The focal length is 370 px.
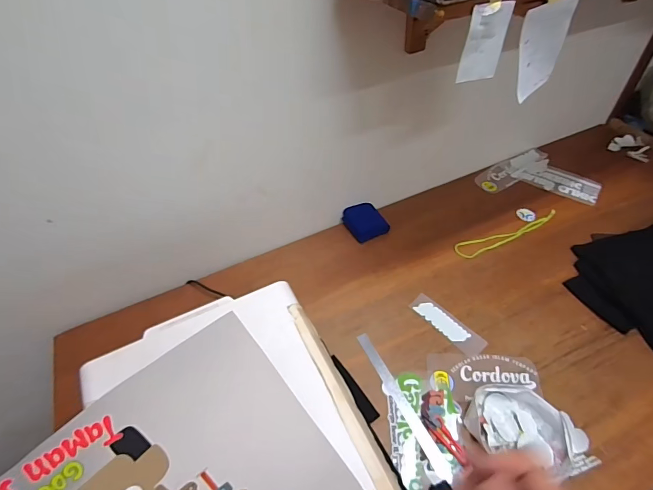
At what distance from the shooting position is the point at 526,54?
61.7 centimetres

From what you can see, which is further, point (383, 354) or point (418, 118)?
point (418, 118)

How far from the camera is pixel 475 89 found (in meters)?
1.195

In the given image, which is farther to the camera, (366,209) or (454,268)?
(366,209)

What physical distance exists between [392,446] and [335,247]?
1.839 ft

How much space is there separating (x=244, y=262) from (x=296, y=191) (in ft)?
0.840

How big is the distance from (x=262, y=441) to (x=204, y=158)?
2.630ft

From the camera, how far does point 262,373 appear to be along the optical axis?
24.7cm

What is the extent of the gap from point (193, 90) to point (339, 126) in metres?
0.400

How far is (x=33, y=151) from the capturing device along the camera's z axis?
692mm

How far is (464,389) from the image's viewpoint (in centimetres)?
79.9

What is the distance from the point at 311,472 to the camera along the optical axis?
24.7cm

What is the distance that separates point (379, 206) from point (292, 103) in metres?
0.438

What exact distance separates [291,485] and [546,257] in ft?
3.354

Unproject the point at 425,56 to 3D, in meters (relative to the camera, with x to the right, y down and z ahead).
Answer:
(0.281, -0.529, 1.050)

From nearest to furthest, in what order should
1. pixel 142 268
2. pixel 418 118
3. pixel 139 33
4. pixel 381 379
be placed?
pixel 139 33 → pixel 381 379 → pixel 142 268 → pixel 418 118

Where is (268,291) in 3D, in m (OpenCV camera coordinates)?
(-0.121, 0.098, 0.799)

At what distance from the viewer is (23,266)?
0.769 meters

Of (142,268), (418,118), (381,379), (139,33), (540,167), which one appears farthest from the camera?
(540,167)

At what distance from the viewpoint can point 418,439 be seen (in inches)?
29.07

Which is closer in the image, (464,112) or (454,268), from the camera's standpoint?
(454,268)

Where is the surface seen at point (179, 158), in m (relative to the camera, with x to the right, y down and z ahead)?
(-0.339, -0.200, 0.897)

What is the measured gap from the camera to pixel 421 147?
1.221 metres
